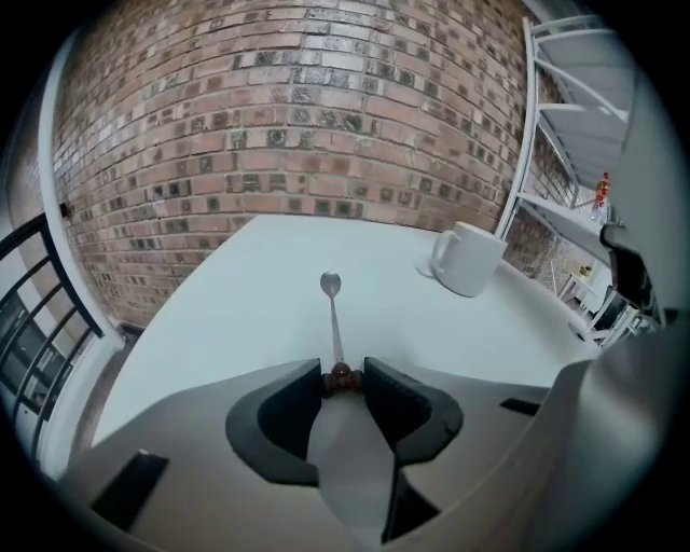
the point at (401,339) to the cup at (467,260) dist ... 0.142 metres
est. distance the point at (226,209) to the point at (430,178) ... 0.635 metres
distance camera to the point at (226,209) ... 0.406 metres
